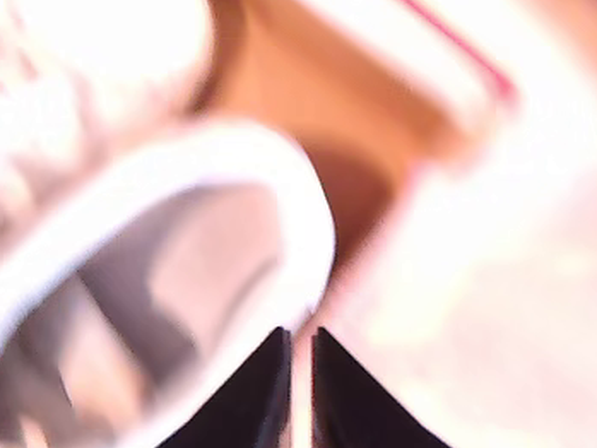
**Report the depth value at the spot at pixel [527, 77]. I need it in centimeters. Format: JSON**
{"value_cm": 34}

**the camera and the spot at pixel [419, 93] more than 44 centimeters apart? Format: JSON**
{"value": false}

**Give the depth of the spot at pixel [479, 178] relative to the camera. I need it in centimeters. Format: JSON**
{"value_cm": 33}

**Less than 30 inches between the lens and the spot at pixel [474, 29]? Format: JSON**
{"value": true}

